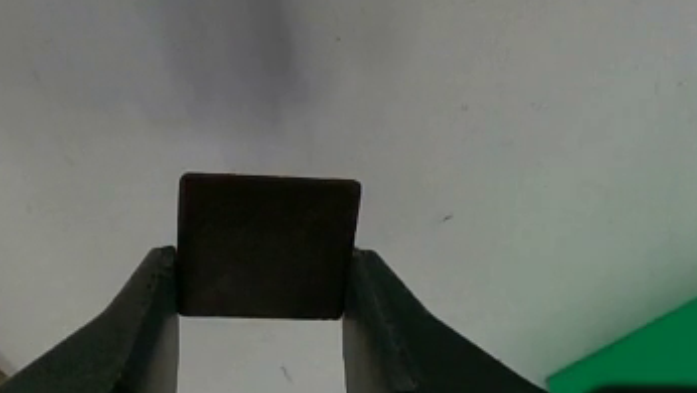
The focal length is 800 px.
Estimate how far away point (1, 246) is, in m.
0.198
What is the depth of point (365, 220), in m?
0.208
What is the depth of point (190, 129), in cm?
17.8
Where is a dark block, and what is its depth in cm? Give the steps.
Pixel: (266, 244)
Edges: (177, 243), (352, 251)
Apparent size = sqrt((352 - 177)^2 + (251 - 243)^2) = 175 px
Actual size ≈ 3.0 cm
Distance = focal length * actual size / apparent size = 800 * 3.0 / 175 = 13.7 cm
